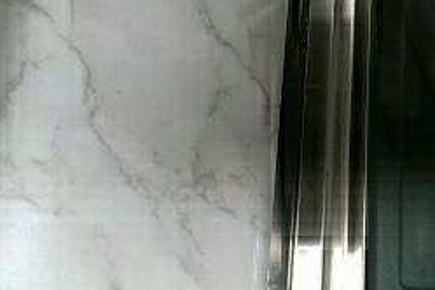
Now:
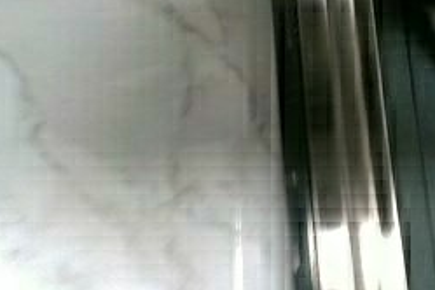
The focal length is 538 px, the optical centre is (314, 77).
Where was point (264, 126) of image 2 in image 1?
[276, 133]
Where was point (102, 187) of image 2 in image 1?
[137, 165]
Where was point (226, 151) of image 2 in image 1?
[241, 149]
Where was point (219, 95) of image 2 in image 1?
[241, 102]
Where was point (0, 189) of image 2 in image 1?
[60, 155]
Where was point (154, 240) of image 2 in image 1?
[172, 213]
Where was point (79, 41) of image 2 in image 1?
[135, 45]
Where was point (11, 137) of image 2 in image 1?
[73, 115]
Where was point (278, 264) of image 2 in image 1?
[272, 251]
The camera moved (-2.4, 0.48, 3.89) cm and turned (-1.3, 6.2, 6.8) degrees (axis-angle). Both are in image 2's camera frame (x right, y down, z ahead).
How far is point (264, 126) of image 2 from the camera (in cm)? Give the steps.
Same point in image 1: (276, 133)
Lens distortion: small
With the camera's turn undone = (276, 133) rotated by (1.3, -6.2, -6.8) degrees = (223, 129)
Disparity in x = 223 - 264 = -41 px
Pixels from centre = 223 - 314 = -91 px
Depth = (focal length × move right - pixels from centre × move ahead) / disparity = (538 × (-2.4) - (-91) × 3.89) / (-41) = (-1291.2 - (-353.99)) / (-41) = -937.21 / (-41) = 22.9 cm
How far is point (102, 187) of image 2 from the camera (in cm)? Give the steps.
Same point in image 1: (137, 165)
Lens distortion: small
With the camera's turn undone = (137, 165) rotated by (1.3, -6.2, -6.8) degrees = (82, 181)
Disparity in x = 82 - 102 = -20 px
Pixels from centre = 82 - 314 = -232 px
Depth = (focal length × move right - pixels from centre × move ahead) / disparity = (538 × (-2.4) - (-232) × 3.89) / (-20) = (-1291.2 - (-902.48)) / (-20) = -388.72 / (-20) = 19.4 cm
